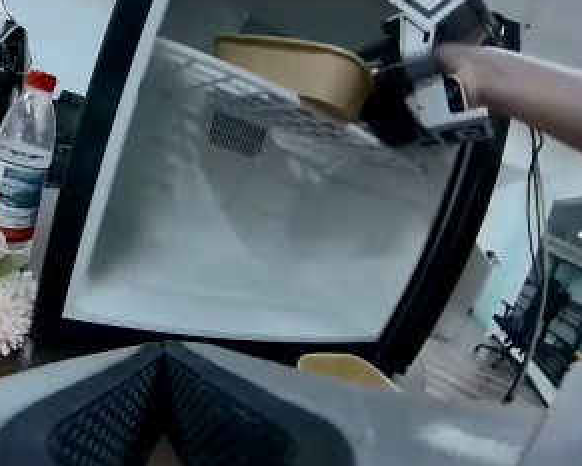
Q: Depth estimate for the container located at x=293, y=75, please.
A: Close to 25.8 cm.
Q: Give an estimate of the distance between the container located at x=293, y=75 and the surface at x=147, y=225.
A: 27.6 cm
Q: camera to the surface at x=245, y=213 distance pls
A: That's 48.3 cm.
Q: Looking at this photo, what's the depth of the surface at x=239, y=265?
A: The surface at x=239, y=265 sits about 45.2 cm away.
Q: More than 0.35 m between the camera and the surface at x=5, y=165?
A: no
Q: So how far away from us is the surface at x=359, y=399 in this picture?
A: 8.3 cm, roughly.
